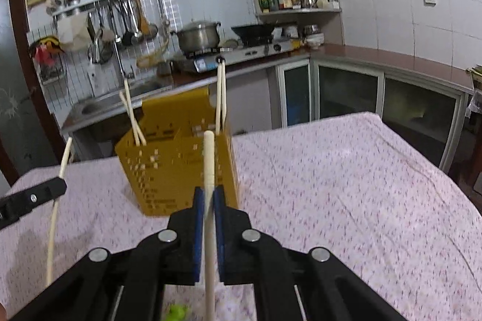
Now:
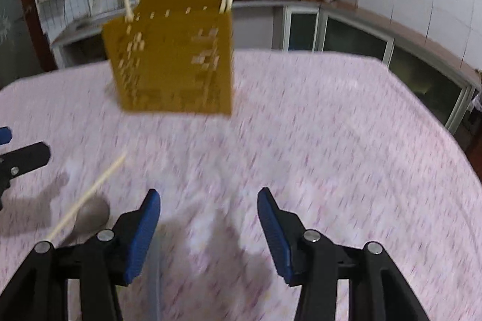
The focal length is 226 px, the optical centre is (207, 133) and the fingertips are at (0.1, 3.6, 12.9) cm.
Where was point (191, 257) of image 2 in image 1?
out of view
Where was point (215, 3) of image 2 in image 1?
[211, 116]
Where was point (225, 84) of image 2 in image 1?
[230, 191]
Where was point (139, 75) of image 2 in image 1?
[156, 189]
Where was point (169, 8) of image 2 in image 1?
[172, 124]
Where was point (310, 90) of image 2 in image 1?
[307, 170]
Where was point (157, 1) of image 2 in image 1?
[160, 115]
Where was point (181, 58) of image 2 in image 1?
[190, 173]
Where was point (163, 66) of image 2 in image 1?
[175, 181]
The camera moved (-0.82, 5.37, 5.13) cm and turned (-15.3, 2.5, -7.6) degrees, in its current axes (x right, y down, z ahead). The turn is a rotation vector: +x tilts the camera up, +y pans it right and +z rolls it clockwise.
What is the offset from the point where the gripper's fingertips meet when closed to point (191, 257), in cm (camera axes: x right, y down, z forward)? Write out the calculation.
Same point in image 1: out of view, so can't triangulate
Depth ~ 15.1 cm
Right of the camera ~ -1.2 cm
Down from the camera ~ 9.3 cm
Offset = (right, down, depth) - fingertips = (-1.2, 9.3, 15.1) - (0.1, 3.6, 12.9) = (-1.3, 5.7, 2.2) cm
Between the fingers? no
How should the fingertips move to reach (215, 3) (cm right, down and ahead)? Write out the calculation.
Same point in image 1: (211, 116)
Lens distortion: too large to triangulate
Depth ~ 26.0 cm
Right of the camera ~ 1.0 cm
Down from the camera ~ -16.9 cm
Offset = (right, down, depth) - fingertips = (1.0, -16.9, 26.0) - (0.1, 3.6, 12.9) = (0.9, -20.5, 13.1) cm
Between the fingers? no
